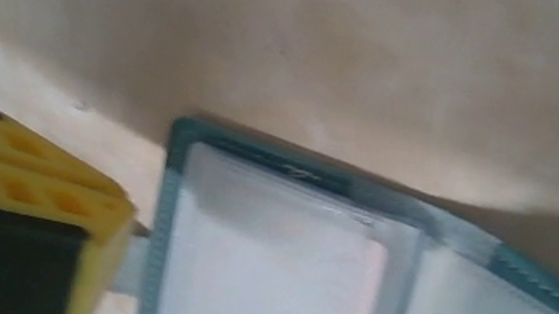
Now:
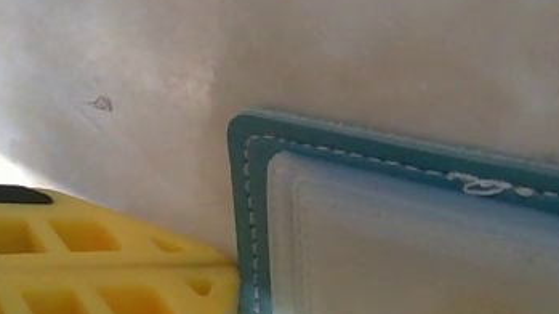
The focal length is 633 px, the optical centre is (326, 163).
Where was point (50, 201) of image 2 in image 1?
moved
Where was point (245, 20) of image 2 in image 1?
[185, 74]
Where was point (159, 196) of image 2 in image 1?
[105, 168]
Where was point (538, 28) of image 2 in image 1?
[323, 103]
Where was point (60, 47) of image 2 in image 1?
[59, 66]
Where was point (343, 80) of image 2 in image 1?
[231, 114]
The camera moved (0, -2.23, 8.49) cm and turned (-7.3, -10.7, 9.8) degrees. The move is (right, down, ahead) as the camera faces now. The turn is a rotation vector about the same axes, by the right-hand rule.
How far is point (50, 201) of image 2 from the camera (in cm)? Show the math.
Match in image 1: it moved, so can't triangulate
Depth ≈ 10.9 cm
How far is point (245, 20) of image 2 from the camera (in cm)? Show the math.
Match in image 1: (185, 74)
Lens distortion: small
With the camera's turn undone = (185, 74) rotated by (7.3, 10.7, -9.8) degrees = (283, 9)
Disparity in x = 283 - 245 = 38 px
Pixels from centre = 283 - 326 = -43 px
Depth = (focal length × move right - pixels from centre × move ahead) / disparity = (633 × 0 - (-43) × 8.49) / 38 = (0 - (-365.07)) / 38 = 365.07 / 38 = 9.6 cm
